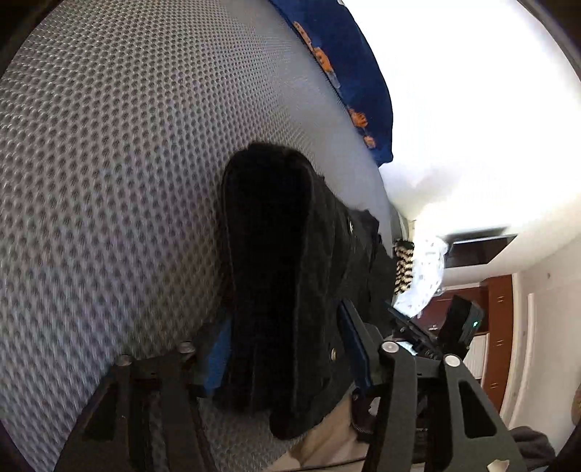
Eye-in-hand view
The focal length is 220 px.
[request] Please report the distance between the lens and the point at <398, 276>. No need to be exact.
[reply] ~95 cm
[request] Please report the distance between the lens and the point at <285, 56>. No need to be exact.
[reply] ~20 cm
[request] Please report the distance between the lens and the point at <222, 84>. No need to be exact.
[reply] ~11 cm
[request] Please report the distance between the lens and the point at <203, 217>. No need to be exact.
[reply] ~10 cm
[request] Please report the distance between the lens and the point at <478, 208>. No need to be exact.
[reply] ~94 cm
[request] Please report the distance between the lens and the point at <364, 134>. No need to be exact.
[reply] ~52 cm
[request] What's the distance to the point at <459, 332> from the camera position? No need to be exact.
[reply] ~24 cm
